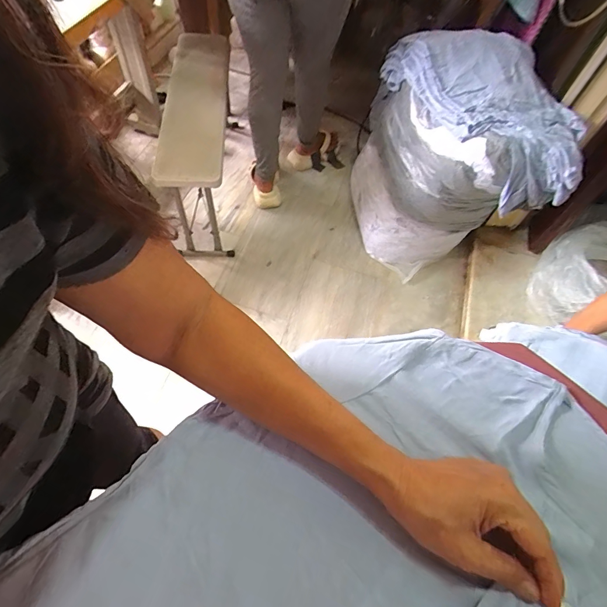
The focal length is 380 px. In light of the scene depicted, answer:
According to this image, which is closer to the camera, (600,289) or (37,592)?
(37,592)

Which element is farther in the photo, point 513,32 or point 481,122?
point 513,32

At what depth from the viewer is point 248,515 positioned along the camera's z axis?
30.7cm

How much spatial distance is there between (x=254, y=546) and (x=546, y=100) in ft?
4.42

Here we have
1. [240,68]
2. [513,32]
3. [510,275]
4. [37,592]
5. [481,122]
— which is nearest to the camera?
[37,592]

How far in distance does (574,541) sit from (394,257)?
122.6 cm

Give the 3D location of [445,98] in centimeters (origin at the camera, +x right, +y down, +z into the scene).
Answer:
(41.0, -59.1, 109.1)

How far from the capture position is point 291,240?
1510 mm

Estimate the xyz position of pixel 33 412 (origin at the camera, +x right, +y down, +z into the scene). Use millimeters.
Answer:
(-138, 56, 193)

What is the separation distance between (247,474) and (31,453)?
17.3 centimetres

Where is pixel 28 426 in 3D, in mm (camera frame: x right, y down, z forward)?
(-139, 62, 191)

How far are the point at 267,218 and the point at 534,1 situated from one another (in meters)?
1.29

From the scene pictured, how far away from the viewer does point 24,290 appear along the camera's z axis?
170 mm

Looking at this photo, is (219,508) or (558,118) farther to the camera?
(558,118)

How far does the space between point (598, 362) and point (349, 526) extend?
55.3 cm

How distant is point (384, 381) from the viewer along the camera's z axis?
37.1 cm

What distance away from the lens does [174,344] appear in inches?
12.09

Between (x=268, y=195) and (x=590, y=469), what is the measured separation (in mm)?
1455

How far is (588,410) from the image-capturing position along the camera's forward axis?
369 mm

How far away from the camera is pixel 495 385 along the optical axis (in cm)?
38.0

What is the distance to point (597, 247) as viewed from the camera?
1.48 m

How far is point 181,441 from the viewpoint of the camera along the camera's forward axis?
331 mm

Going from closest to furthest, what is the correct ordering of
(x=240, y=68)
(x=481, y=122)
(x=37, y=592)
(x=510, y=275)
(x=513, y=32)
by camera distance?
(x=37, y=592) → (x=481, y=122) → (x=513, y=32) → (x=510, y=275) → (x=240, y=68)
